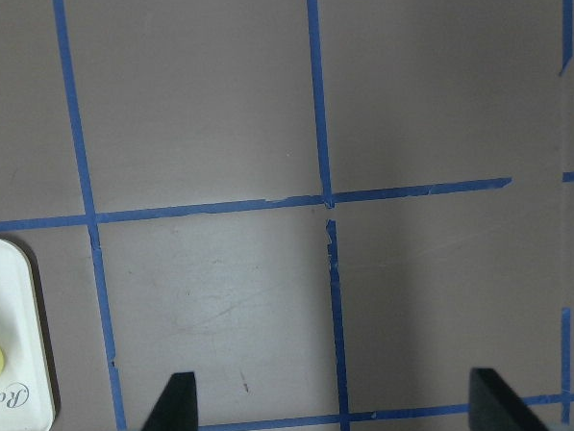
pixel column 212, row 265 depth estimate (inches) ... 18.1
camera depth of pixel column 383, row 9 (inches) ... 16.7
pixel column 212, row 27 z distance from camera (inches) ... 16.9
pixel column 468, row 88 observed depth (inches) ... 17.1
